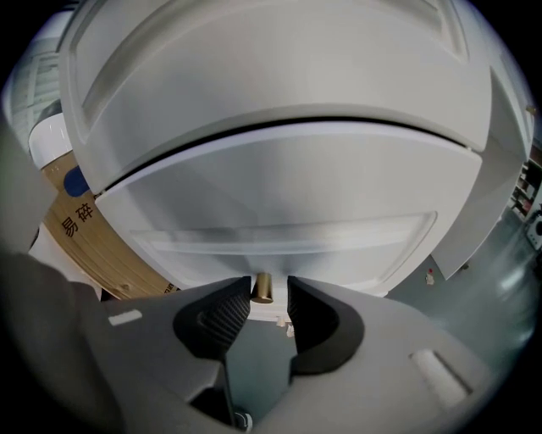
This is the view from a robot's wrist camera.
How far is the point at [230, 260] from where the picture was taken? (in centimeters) Approximately 10.6 centimeters.
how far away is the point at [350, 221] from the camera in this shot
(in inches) 2.8 inches.
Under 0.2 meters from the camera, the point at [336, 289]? yes
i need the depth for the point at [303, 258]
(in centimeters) That's 9.6 centimeters.
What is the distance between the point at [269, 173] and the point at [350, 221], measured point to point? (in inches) Roughly 2.3 inches in a straight line.
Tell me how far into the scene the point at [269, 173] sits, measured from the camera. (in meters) Maybe 0.058 meters.
